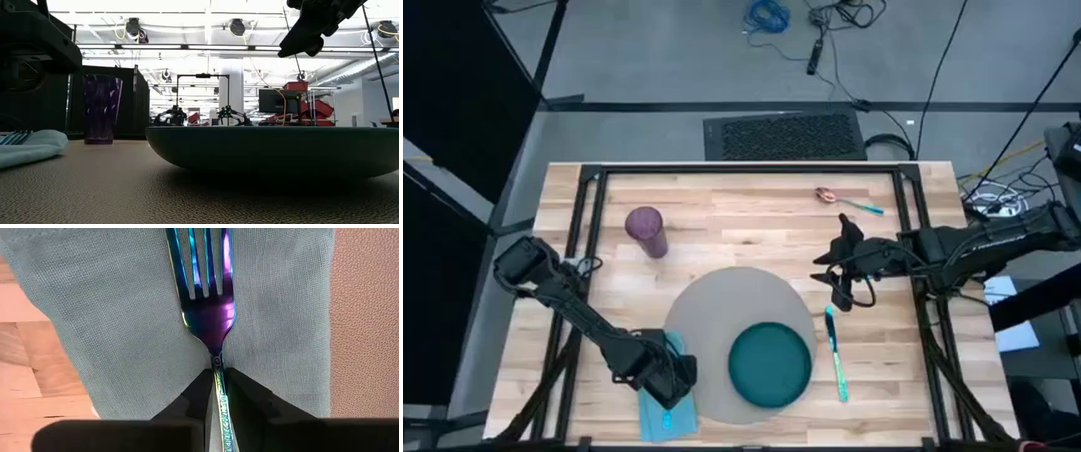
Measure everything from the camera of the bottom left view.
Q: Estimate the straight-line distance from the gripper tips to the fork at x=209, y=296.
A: 0.044 metres
